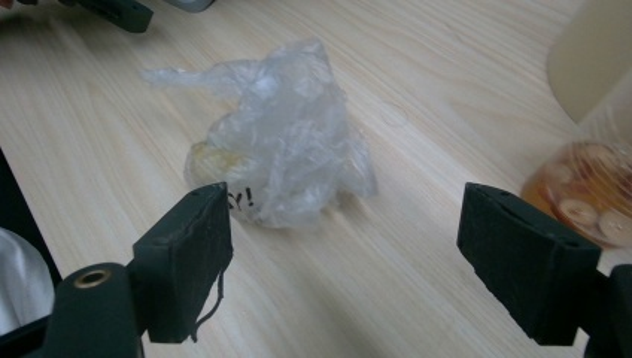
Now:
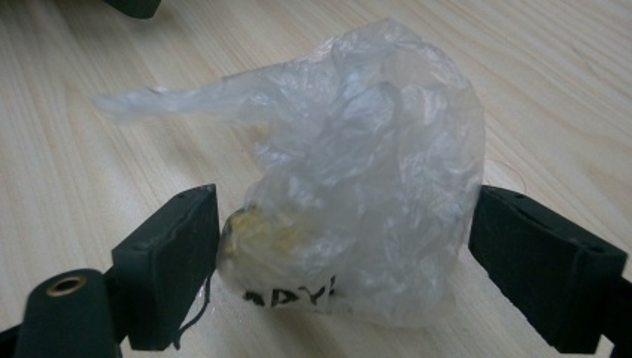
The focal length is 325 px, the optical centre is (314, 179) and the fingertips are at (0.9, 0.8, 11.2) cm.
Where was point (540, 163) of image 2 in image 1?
[418, 101]
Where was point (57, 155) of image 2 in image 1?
[87, 129]
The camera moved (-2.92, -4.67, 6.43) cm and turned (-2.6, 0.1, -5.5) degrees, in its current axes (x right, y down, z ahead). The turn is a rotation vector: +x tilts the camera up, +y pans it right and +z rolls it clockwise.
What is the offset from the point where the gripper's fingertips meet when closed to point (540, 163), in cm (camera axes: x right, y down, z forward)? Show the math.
Match in image 1: (418, 101)
Lens distortion: small
Without the rotation = (418, 101) rotated by (2.6, -0.1, 5.5) degrees = (426, 96)
Shift in x = 426 - 540 = -114 px
Pixels from centre = 426 - 314 = 112 px
Depth = (focal length · move right - pixels from centre · move ahead) / shift = (325 · (-2.92) - 112 · 6.43) / (-114) = (-949 - 720.16) / (-114) = -1669.16 / (-114) = 14.6 cm
Right of the camera = (x - centre x) · depth / focal length = (540 - 314) · 14.6 / 325 = 10.2 cm
Down from the camera = (y - centre y) · depth / focal length = (163 - 179) · 14.6 / 325 = -0.7 cm
From the fingertips = (right, down, depth) - fingertips = (10.2, -0.7, 14.6) - (0.9, 0.8, 11.2) = (9.3, -1.5, 3.4) cm
Is that point where the fingertips would close? no
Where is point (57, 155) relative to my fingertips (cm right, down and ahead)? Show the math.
Match in image 1: (87, 129)
Lens distortion: small
Without the rotation = (87, 129) rotated by (2.6, -0.1, 5.5) degrees = (91, 92)
Shift in y = 92 - 155 = -63 px
Pixels from centre = 92 - 179 = -87 px
Depth = (focal length · move down - pixels from centre · move ahead) / shift = (325 · (-4.67) - (-87) · 6.43) / (-63) = (-1517.75 - (-559.41)) / (-63) = -958.34 / (-63) = 15.2 cm
Right of the camera ≈ -12.2 cm
Down from the camera ≈ -1.1 cm
From the fingertips = (right, down, depth) - fingertips = (-12.2, -1.1, 15.2) - (0.9, 0.8, 11.2) = (-13.1, -1.9, 4.0) cm
Is that point where the fingertips would close? no
